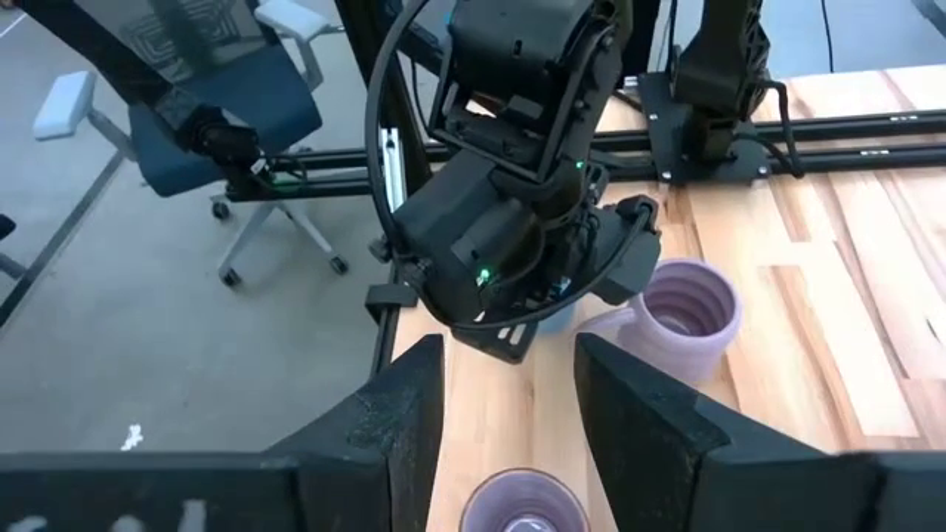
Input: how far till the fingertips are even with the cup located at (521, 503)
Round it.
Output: About 18 centimeters.
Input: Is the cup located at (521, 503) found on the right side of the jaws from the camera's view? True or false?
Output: true
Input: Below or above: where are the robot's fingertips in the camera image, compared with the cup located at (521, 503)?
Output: Above.
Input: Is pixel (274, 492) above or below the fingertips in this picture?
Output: Below.
